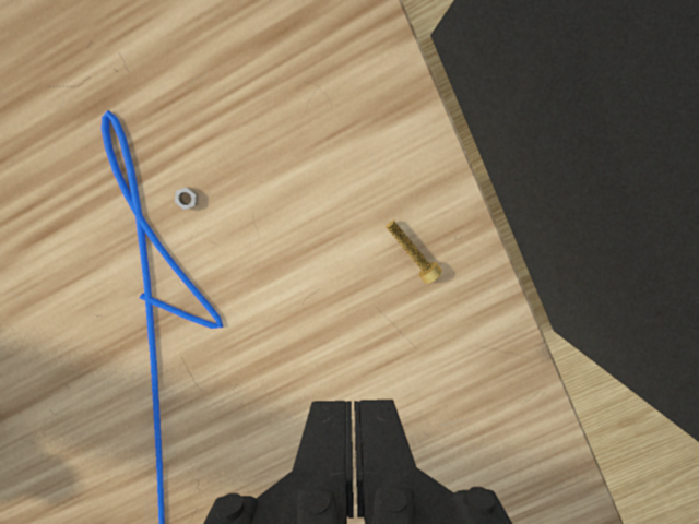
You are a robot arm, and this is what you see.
Can you see if the bolt at (415,254) is left of the fingertips? no
to point at the nut at (181,201) how must the gripper move in left right and up down
[m] A rough figure will do. 0.08 m to the left and 0.05 m up
Does reaching point (187,393) mean moving the hand left or right? left
Tell me the sideways distance I'd have to cover to line up with point (425,397). [m] A rough figure will do. 0.04 m to the right
